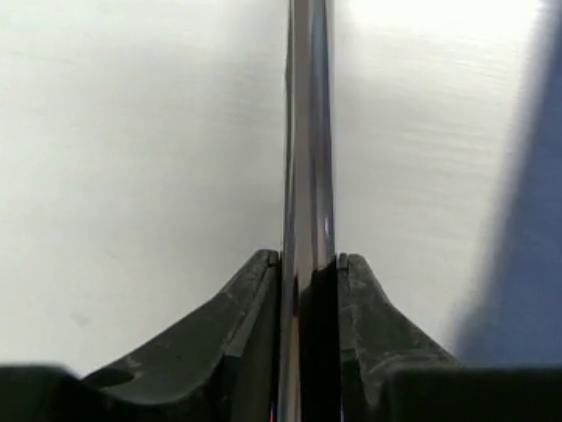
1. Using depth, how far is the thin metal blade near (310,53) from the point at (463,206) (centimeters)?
8.1
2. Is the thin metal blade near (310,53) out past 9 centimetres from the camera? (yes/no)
Yes.
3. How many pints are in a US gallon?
Eight pints.
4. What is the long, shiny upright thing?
It looks like a smooth metal strip or utensil handle, though its exact kind isn't clear.
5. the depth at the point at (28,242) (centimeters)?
26.2
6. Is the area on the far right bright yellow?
No, it's blue.
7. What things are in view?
A dark two-fingered gripper, a shiny metallic strip, a pale surface and a blurry blue area.
